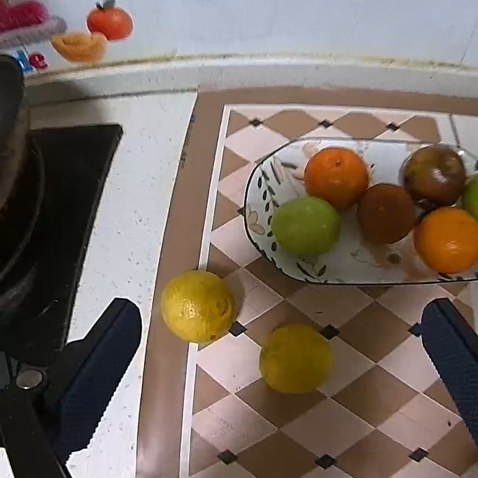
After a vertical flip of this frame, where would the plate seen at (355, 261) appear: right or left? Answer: right
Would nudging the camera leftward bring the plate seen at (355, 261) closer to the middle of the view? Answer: no
